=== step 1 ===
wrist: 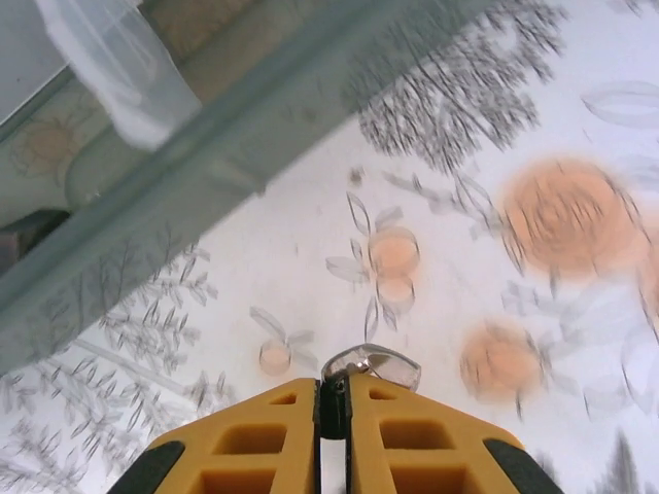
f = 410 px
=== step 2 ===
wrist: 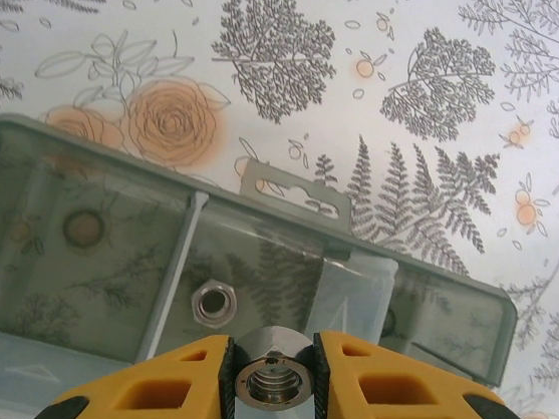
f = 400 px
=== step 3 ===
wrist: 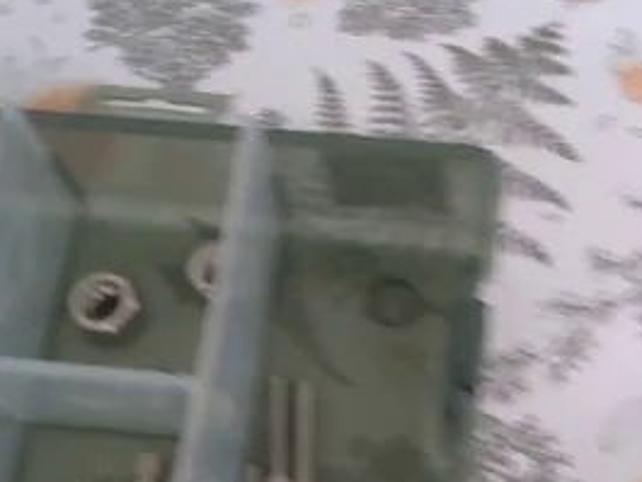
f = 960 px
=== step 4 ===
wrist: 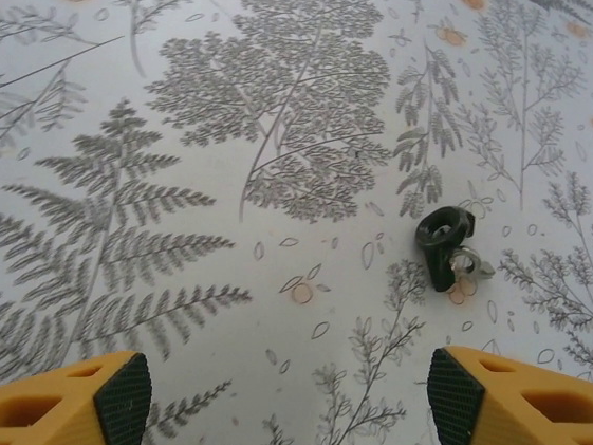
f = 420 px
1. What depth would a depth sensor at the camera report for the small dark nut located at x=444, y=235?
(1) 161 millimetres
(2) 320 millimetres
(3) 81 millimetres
1
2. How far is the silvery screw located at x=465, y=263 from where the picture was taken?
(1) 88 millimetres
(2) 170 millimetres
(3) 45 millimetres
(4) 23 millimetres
2
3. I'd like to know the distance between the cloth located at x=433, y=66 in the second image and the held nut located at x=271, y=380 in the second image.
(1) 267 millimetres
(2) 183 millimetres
2
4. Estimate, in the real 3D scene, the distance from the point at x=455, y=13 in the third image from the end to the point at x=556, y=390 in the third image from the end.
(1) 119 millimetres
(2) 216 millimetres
2
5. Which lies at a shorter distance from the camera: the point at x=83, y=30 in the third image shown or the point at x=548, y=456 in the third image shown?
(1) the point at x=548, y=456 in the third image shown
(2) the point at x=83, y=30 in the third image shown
1
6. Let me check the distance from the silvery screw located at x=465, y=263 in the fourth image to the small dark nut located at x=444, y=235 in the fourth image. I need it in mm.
19 millimetres
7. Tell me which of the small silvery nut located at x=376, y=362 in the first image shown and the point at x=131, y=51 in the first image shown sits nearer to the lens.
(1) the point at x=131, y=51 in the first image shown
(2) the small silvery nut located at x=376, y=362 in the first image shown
1
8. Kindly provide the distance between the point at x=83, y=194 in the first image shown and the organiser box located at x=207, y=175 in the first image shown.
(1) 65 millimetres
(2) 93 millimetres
1
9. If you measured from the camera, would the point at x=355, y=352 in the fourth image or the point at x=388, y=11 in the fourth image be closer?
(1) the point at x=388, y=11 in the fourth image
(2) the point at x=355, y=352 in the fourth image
2
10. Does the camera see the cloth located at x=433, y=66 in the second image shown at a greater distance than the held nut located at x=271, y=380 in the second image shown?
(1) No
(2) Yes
2
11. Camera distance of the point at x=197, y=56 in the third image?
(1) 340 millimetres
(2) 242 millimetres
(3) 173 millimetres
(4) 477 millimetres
1
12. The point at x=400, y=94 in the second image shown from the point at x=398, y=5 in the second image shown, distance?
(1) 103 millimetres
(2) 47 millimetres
2
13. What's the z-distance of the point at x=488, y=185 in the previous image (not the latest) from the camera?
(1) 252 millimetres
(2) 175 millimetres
1
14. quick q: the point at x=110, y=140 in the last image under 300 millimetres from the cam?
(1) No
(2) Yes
2
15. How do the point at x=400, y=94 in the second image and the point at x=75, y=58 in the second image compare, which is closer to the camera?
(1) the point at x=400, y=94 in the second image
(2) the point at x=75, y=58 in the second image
2
